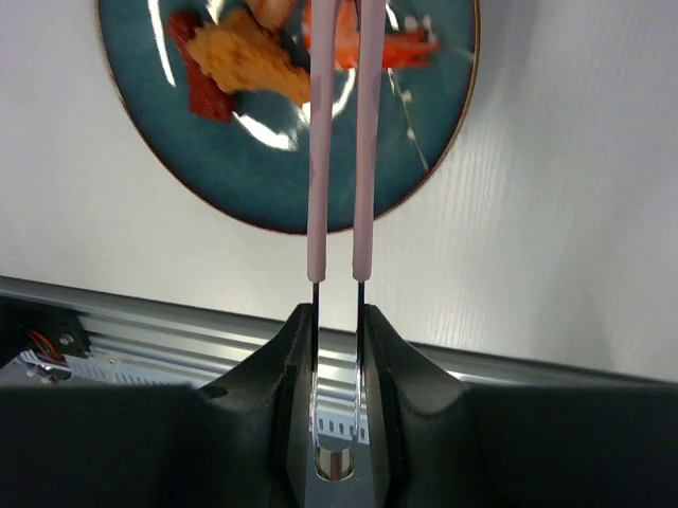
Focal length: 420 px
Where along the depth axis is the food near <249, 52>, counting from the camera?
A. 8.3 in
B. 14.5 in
A.
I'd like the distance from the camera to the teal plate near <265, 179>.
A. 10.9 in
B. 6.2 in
A.
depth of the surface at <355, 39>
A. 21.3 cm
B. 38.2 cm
A.
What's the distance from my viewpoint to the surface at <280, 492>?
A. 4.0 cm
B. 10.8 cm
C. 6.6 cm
C.
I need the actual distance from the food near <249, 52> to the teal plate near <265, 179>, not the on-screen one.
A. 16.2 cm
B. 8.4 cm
B.
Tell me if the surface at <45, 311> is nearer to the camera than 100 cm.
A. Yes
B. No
A.
